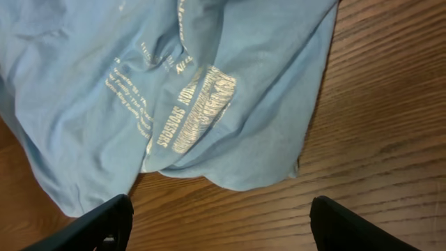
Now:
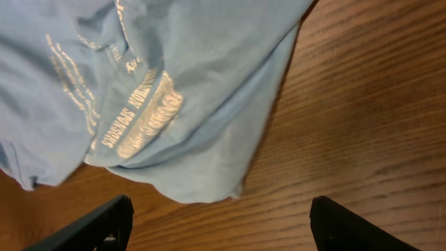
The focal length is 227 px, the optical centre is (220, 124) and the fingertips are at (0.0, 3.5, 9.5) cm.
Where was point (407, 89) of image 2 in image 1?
[407, 74]
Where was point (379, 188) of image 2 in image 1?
[383, 165]
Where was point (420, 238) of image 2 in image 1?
[421, 212]
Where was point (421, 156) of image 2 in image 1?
[421, 134]
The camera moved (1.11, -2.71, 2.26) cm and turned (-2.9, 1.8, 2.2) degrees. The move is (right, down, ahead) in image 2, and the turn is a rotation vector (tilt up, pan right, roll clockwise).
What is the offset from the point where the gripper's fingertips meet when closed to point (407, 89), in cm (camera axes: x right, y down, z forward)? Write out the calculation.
Same point in image 1: (407, 74)
Lens distortion: small
With the camera's turn undone = (407, 74) rotated by (2.9, -1.8, -2.2) degrees = (395, 56)
Parallax in y = 56 − 89 = -33 px
Pixels from centre = 56 − 124 = -68 px
Depth = (focal length × move down − pixels from centre × move ahead) / parallax = (227 × (-2.71) − (-68) × 2.26) / (-33) = (-615.17 − (-153.68)) / (-33) = -461.49 / (-33) = 14.0 cm
Right of the camera ≈ 11.7 cm
Down from the camera ≈ -2.2 cm
Offset = (right, down, depth) − fingertips = (11.7, -2.2, 14.0) − (0.0, 3.5, 9.5) = (11.7, -5.7, 4.5) cm
Is that point where the fingertips would close? no
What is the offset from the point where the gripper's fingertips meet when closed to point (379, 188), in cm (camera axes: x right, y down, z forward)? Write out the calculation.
Same point in image 1: (383, 165)
Lens distortion: small
With the camera's turn undone = (383, 165) rotated by (2.9, -1.8, -2.2) degrees = (373, 147)
Parallax in y = 147 − 188 = -41 px
Pixels from centre = 147 − 124 = 23 px
Depth = (focal length × move down − pixels from centre × move ahead) / parallax = (227 × (-2.71) − 23 × 2.26) / (-41) = (-615.17 − 51.98) / (-41) = -667.15 / (-41) = 16.3 cm
Right of the camera = (x − centre x) × depth / focal length = (379 − 220) × 16.3 / 227 = 11.4 cm
Down from the camera = (y − centre y) × depth / focal length = (188 − 124) × 16.3 / 227 = 4.6 cm
Offset = (right, down, depth) − fingertips = (11.4, 4.6, 16.3) − (0.0, 3.5, 9.5) = (11.4, 1.1, 6.8) cm
Is that point where the fingertips would close? no
